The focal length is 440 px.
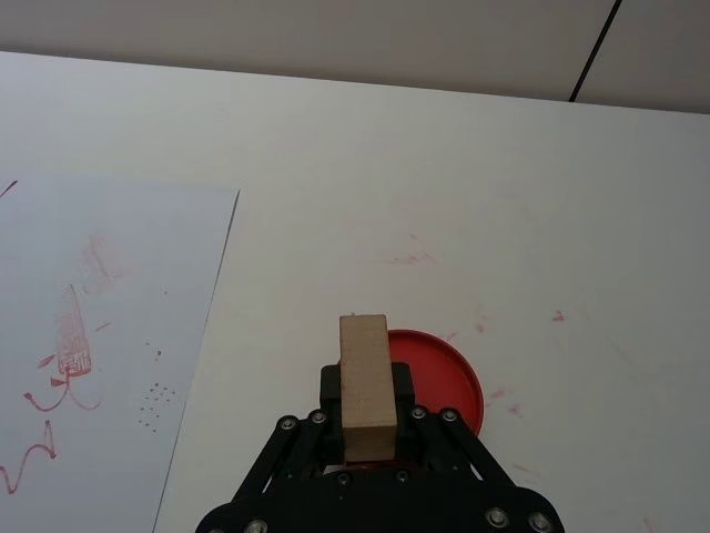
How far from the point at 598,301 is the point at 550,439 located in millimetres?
84

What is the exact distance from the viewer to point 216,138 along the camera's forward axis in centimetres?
27.2

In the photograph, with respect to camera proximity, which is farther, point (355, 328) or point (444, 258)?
point (444, 258)

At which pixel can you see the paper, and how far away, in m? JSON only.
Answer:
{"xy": [101, 332], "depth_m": 0.198}

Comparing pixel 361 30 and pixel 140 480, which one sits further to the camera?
pixel 361 30

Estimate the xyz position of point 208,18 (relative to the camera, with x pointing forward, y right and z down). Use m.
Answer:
(0.337, -0.116, -0.194)

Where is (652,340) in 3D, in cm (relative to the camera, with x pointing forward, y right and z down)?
(22.5, 15.4, 3.9)

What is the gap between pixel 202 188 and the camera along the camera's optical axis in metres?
0.248

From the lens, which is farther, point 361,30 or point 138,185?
point 361,30

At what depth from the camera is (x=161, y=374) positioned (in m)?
0.191

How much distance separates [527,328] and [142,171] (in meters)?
0.230

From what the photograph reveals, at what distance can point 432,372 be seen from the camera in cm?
19.1

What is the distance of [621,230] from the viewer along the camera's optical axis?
26.1 cm

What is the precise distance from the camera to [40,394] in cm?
18.1

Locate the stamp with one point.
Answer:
[367, 383]

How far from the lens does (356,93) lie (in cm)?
30.9

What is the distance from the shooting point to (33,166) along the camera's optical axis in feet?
0.797

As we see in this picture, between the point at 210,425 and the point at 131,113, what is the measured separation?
0.206 m

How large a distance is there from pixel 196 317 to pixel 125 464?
0.220ft

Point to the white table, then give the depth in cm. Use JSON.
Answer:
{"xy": [533, 222], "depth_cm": 25.7}
